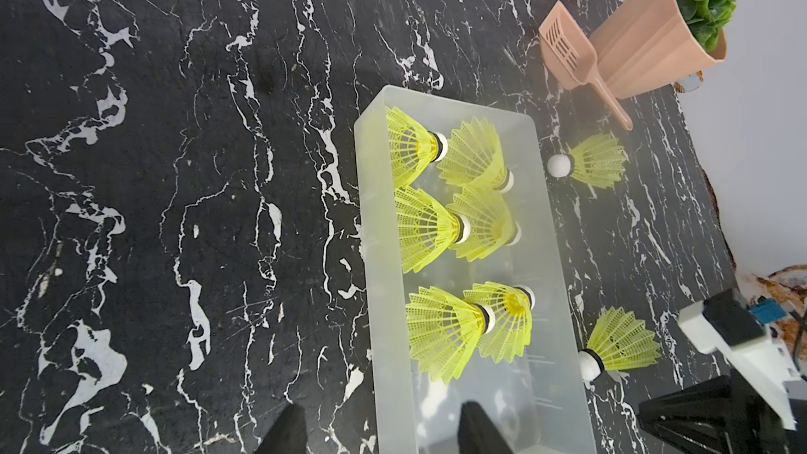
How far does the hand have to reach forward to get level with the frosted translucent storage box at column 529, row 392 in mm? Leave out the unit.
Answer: 177
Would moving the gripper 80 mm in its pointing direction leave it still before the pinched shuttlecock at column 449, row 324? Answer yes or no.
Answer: Yes
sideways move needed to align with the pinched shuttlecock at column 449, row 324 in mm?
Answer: right by 48
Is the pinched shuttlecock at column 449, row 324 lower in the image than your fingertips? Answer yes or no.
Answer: No
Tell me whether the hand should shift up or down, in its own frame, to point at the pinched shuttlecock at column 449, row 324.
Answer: down
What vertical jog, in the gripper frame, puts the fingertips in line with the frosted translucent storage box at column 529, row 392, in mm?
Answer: down by 209
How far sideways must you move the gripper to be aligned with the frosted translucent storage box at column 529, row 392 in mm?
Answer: right by 137
